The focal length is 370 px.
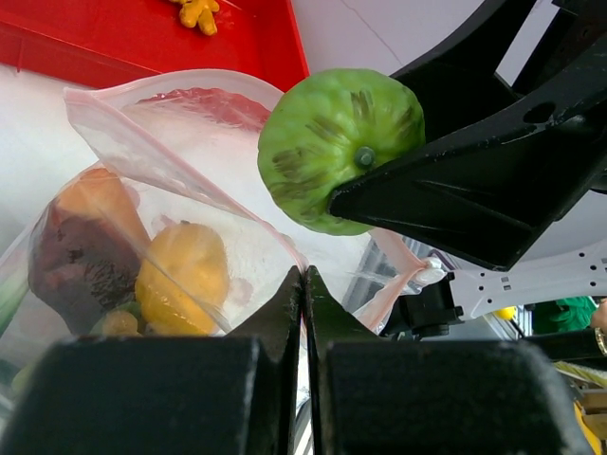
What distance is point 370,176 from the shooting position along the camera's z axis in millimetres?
145

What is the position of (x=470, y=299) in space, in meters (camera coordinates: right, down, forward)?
(0.214, 0.090, 0.481)

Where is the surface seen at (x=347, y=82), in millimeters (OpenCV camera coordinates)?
(16, -60, 149)

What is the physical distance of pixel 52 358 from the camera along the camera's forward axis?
3.5cm

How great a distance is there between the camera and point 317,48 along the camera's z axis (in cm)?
69.6

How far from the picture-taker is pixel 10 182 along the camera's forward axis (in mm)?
335

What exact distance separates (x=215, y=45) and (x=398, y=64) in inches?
12.46

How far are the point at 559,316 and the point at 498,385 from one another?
1538 mm

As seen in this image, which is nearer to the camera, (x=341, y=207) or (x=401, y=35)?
(x=341, y=207)

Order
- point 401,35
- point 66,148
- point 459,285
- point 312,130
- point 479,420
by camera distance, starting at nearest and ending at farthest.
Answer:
1. point 479,420
2. point 312,130
3. point 66,148
4. point 459,285
5. point 401,35

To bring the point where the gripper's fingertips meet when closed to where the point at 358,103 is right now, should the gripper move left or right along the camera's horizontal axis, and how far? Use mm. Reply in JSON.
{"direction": "right", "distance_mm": 23}

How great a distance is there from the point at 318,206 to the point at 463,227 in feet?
0.20

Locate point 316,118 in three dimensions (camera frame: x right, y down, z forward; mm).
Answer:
(4, -45, 148)

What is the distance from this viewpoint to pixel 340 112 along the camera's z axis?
5.76 inches

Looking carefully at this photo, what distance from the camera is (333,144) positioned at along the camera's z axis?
0.485 feet

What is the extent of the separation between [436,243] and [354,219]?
0.04 meters

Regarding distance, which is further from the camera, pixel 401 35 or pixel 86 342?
pixel 401 35

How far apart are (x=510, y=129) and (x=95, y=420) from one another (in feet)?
0.45

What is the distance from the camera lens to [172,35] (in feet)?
1.73

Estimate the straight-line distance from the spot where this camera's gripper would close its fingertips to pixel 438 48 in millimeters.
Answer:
147

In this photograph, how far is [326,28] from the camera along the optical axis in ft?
2.19

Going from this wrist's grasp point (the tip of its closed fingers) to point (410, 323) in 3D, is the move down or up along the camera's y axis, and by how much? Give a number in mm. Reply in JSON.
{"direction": "down", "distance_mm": 117}

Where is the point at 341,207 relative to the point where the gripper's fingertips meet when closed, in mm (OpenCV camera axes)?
(16, -27, 1)

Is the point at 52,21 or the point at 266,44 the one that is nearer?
the point at 52,21

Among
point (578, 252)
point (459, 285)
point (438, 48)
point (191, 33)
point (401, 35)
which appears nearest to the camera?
point (438, 48)

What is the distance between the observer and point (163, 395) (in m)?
0.03

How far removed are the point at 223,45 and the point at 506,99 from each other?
0.52 meters
